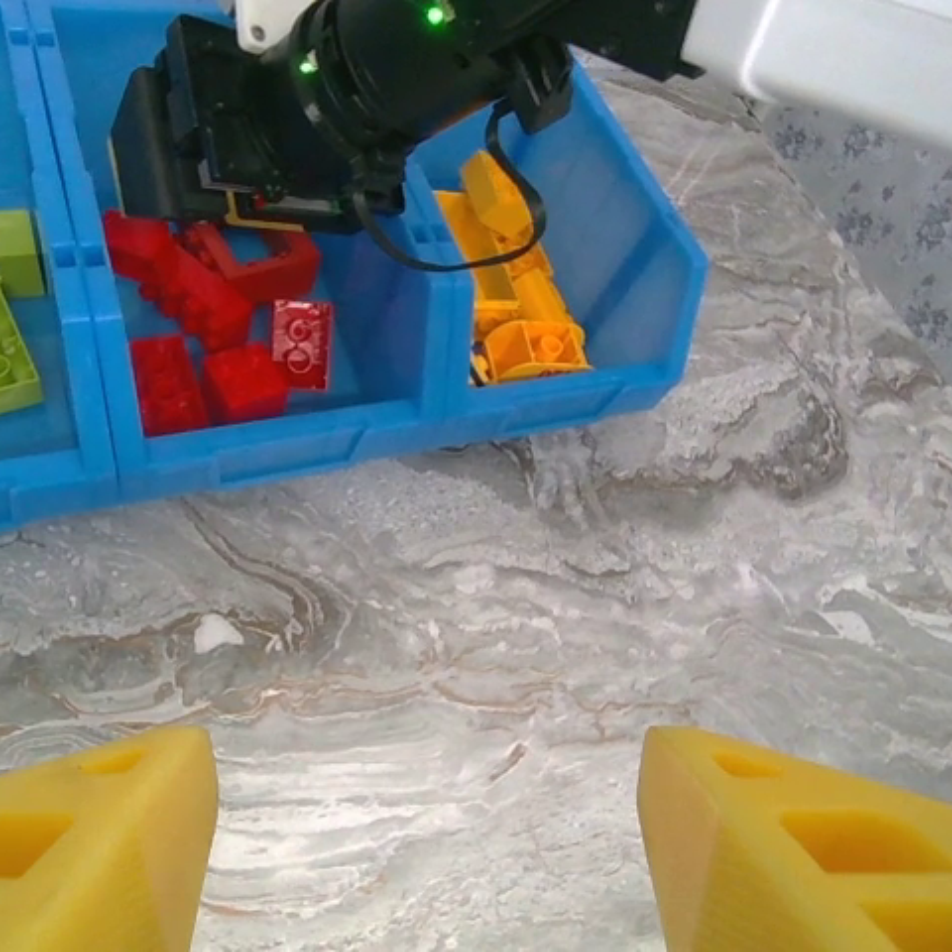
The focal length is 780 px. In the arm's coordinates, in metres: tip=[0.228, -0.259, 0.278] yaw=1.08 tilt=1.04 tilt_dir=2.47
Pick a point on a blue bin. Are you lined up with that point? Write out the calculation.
Blue bin: at (268, 447)
Where the gripper would land if it went straight down: (235, 907)
Gap right in the picture ~ -0.013 m (measured parallel to the ground, though from here the point appears right of the landing spot)
Gap up in the picture ~ 0.180 m
Picture right, in the arm's axes = (cos(yaw), sin(yaw)) = (cos(1.08), sin(1.08)) = (0.471, 0.882)
Picture up, in the arm's axes = (-sin(yaw), cos(yaw)) = (-0.882, 0.471)
Move = gap right * picture right + gap up * picture up = -0.013 * (0.471, 0.882) + 0.180 * (-0.882, 0.471) = (-0.165, 0.073) m
New position = tip + move = (0.228, -0.259) + (-0.165, 0.073) = (0.063, -0.186) m
Length of the move = sqrt((-0.165)**2 + 0.073**2) = 0.180 m
Lined up (within 0.02 m)? 0.180 >= 0.02, so no
